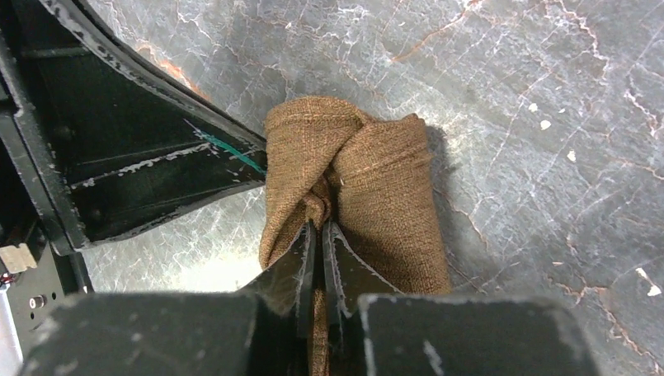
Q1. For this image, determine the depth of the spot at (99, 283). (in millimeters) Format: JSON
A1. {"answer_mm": 253}

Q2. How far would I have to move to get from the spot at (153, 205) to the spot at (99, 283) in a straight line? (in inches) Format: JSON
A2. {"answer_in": 6.5}

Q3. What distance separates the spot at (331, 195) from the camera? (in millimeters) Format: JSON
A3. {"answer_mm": 138}

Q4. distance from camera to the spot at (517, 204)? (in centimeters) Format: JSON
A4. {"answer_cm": 12.8}

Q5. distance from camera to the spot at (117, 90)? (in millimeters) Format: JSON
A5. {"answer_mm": 111}

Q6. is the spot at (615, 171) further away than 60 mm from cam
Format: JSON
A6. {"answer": true}

